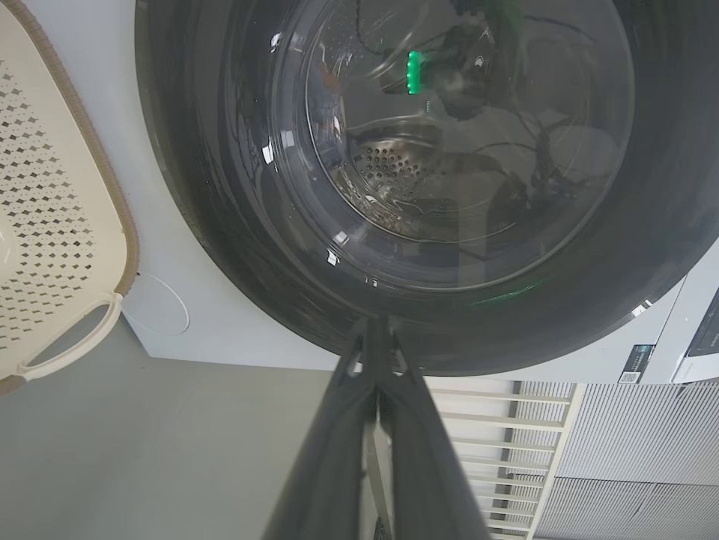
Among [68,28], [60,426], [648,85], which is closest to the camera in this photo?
[648,85]

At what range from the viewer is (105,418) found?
0.501 m

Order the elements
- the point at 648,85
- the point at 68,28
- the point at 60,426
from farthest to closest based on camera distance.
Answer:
the point at 60,426
the point at 68,28
the point at 648,85

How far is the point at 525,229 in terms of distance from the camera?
1.058ft

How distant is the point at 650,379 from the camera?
0.392 meters

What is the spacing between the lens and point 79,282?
0.383 meters

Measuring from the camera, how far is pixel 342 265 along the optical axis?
0.365 meters

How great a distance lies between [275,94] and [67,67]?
19.2 cm

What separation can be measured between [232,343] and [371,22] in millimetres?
400

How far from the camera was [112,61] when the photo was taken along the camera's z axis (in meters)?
0.312

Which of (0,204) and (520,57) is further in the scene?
(0,204)

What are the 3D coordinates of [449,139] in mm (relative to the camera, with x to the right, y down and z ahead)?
(77, -111, 305)

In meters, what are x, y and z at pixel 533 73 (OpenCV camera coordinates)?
(0.133, -0.150, 0.264)

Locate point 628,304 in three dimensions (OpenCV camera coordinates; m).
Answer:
(0.232, 0.030, 0.297)

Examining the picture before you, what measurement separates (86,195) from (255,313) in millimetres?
208

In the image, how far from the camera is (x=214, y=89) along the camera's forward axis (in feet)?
0.921

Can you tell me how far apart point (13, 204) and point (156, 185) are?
150mm

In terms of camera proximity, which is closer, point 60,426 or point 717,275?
point 717,275

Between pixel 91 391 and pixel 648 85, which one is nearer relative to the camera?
pixel 648 85

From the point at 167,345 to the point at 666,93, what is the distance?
0.606 metres

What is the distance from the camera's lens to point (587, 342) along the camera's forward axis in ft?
1.072

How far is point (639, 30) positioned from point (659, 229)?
0.473ft

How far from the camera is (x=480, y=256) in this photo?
349mm
